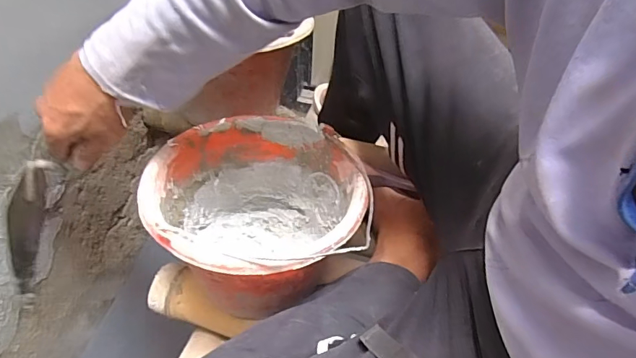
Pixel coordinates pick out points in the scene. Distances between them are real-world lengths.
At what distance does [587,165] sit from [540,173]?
26mm

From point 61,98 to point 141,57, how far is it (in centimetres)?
9.0

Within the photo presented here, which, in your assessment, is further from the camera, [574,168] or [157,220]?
[157,220]

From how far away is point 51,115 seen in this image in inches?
15.77

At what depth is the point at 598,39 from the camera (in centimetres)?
20.8

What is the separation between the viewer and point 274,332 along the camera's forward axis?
409mm

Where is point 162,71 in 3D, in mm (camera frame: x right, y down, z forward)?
(-140, -97, 401)

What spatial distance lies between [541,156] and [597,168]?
0.03 meters

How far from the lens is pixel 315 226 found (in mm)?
586

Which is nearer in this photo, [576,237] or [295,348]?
[576,237]

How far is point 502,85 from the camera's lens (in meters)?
0.47

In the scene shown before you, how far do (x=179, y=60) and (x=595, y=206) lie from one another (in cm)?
33.5

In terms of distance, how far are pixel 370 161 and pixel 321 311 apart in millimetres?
294

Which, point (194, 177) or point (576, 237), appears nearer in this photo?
point (576, 237)

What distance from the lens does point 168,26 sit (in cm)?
36.8

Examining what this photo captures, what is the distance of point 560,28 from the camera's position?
0.774 feet

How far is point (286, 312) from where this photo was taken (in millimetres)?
434

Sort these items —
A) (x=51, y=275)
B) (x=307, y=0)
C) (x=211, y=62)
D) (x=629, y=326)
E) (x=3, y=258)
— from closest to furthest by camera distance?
1. (x=629, y=326)
2. (x=307, y=0)
3. (x=211, y=62)
4. (x=3, y=258)
5. (x=51, y=275)

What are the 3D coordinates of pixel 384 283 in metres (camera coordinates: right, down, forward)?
(0.075, 0.118, 0.501)

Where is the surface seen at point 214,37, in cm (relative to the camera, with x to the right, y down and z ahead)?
(-9.0, -12.3, 38.4)

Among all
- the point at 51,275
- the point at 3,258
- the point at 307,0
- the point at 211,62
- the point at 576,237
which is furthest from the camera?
the point at 51,275

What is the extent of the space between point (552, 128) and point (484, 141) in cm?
22.1

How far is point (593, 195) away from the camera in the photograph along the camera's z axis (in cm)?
22.0
